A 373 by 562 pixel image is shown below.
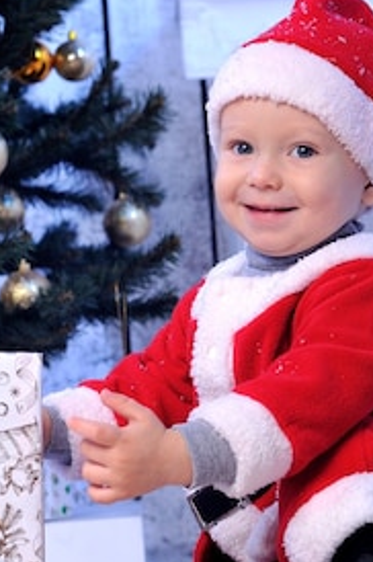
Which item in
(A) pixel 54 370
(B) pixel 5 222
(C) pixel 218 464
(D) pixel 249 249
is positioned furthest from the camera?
(A) pixel 54 370

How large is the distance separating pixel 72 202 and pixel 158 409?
1.10m

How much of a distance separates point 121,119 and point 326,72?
1.08 m

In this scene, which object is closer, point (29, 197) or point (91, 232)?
point (29, 197)

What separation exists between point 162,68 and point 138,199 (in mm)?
530

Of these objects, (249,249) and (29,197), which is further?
(29,197)

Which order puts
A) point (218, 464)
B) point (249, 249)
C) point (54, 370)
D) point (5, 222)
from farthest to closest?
point (54, 370) > point (5, 222) > point (249, 249) > point (218, 464)

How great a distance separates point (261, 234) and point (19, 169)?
1.00 meters

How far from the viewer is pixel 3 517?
1198 millimetres

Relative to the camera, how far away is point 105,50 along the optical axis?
9.61 ft

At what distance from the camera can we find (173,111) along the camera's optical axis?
2722 millimetres

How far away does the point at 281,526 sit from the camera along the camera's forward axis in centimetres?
128

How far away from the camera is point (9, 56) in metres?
2.20

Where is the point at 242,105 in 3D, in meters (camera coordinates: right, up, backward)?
(0.05, 0.16, -1.39)

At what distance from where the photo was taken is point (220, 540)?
1.35m

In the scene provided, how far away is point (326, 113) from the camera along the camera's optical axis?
1347 mm

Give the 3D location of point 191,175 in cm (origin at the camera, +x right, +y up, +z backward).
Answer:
(1, 20, -293)

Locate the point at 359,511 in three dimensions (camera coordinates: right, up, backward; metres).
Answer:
(0.14, -0.18, -1.20)

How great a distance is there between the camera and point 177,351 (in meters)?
1.46

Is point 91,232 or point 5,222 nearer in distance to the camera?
point 5,222

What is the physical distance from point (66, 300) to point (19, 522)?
987 mm

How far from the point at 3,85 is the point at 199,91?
869 millimetres

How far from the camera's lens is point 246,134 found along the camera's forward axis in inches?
54.7
